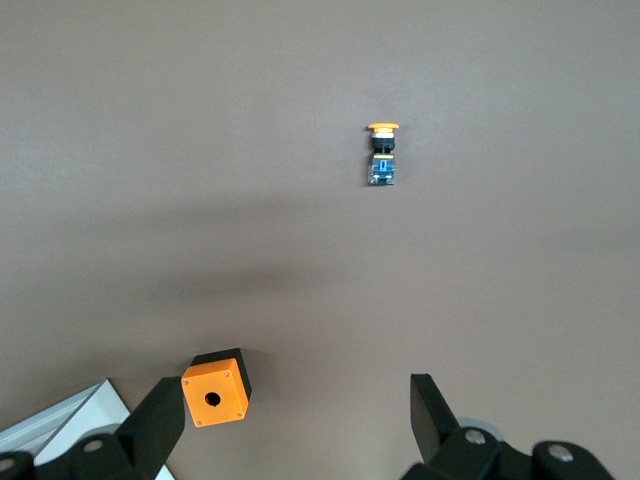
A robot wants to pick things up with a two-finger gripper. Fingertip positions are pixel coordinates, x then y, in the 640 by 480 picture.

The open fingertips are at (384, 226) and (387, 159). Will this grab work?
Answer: No

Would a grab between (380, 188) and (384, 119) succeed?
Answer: Yes

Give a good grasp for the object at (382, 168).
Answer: [[363, 154], [400, 155]]

